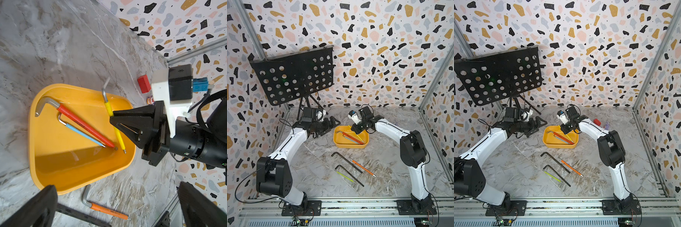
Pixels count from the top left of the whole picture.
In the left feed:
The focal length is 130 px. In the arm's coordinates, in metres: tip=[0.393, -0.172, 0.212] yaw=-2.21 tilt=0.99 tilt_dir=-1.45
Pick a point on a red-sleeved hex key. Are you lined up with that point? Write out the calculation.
Red-sleeved hex key: at (86, 126)
Spot straight below the gripper: (36, 161)
Error right in the picture ≈ 0.089 m
Error up in the picture ≈ 0.063 m
Picture right, in the arm's axes = (cos(yaw), sin(yaw)) = (cos(-2.21), sin(-2.21)) = (-0.597, -0.803)
Picture up, in the arm's axes = (-sin(yaw), cos(yaw)) = (0.803, -0.597)
Move = error right * picture right + error up * picture up = 0.089 * (-0.597, -0.803) + 0.063 * (0.803, -0.597) = (-0.003, -0.109) m
Target = tip + move = (0.393, -0.172) + (-0.003, -0.109) = (0.390, -0.281) m
Length of the move = sqrt((-0.003)^2 + (-0.109)^2) = 0.109 m
Lined up (within 0.02 m)? 0.109 >= 0.02, so no
